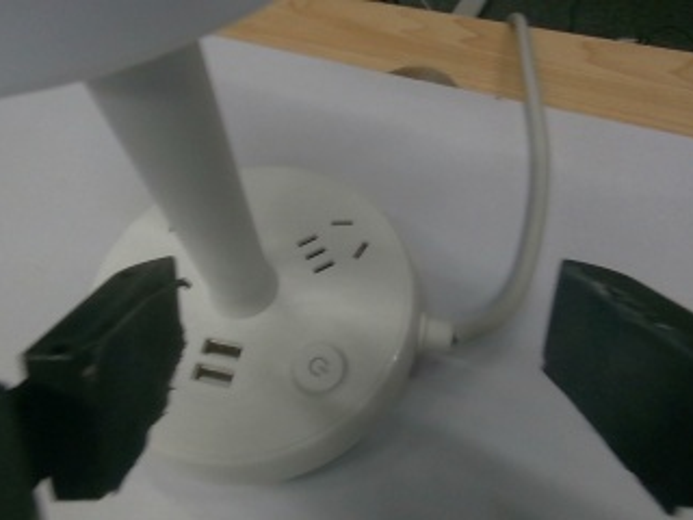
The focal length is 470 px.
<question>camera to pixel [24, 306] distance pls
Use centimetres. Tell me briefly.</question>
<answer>19.4cm.</answer>
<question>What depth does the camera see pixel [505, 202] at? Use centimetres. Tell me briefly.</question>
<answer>Roughly 21.2cm.</answer>
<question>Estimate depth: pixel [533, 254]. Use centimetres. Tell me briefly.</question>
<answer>The camera is 19.1cm from pixel [533, 254].</answer>
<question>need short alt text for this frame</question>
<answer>White lamp-like base with sockets and USB ports</answer>
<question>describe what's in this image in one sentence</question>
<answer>A white round base with a stem, power sockets, USB ports and a button sits on a white surface, with a cable running from its side and dark gripper fingers at the edges.</answer>
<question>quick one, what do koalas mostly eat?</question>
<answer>Eucalyptus leaves</answer>
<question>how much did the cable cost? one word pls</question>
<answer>Unknown</answer>
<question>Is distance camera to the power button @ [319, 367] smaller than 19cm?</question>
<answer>yes</answer>
